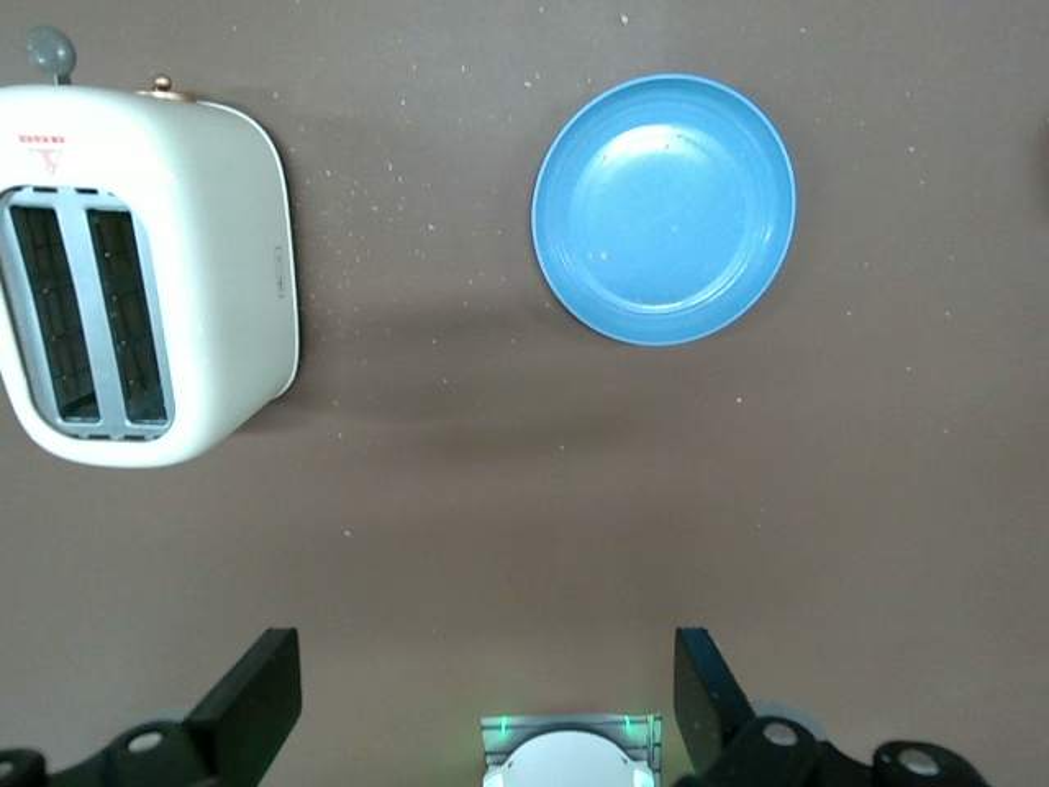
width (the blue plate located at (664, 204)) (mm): 197
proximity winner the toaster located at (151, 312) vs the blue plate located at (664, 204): toaster
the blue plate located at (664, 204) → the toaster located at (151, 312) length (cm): 36.3
